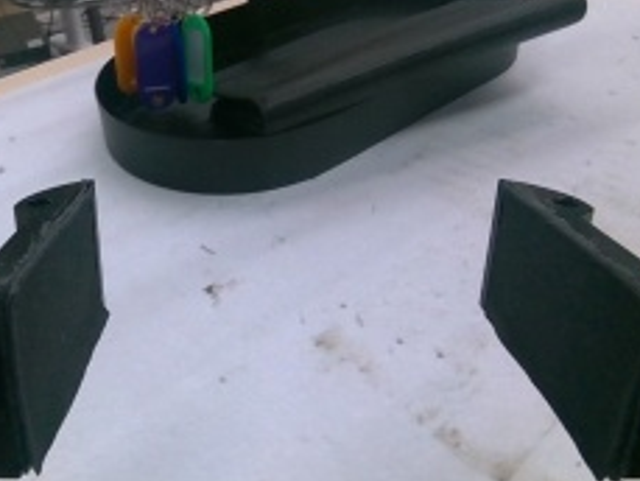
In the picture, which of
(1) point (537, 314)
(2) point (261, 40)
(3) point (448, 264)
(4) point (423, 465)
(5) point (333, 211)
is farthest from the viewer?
(2) point (261, 40)

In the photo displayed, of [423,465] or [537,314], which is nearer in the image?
[537,314]

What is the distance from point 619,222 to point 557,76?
0.471 ft

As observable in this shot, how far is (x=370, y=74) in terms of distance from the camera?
297 mm

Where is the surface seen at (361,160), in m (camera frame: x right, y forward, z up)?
(0.020, 0.312, 0.041)

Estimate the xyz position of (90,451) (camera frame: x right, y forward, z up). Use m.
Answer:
(-0.072, 0.185, -0.066)

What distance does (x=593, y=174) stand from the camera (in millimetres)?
303

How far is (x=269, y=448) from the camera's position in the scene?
188 millimetres

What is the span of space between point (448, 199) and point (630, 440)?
21.0 centimetres

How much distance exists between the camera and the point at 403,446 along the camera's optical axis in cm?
19.1

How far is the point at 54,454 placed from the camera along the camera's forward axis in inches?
7.23

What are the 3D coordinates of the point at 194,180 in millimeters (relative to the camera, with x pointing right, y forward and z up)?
(-60, 284, 29)

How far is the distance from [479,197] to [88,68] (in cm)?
28.3

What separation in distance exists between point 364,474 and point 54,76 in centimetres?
34.5

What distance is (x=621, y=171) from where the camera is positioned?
0.304 meters

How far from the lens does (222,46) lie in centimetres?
40.3

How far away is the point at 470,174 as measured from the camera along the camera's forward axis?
0.303 m

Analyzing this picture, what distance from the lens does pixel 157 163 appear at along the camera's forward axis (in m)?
0.284

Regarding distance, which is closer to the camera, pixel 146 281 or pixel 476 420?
pixel 476 420

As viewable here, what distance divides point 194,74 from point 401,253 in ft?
0.468

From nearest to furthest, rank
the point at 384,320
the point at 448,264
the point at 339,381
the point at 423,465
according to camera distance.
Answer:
the point at 423,465, the point at 339,381, the point at 384,320, the point at 448,264

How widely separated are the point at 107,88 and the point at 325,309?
0.194 m

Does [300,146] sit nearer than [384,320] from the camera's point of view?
No
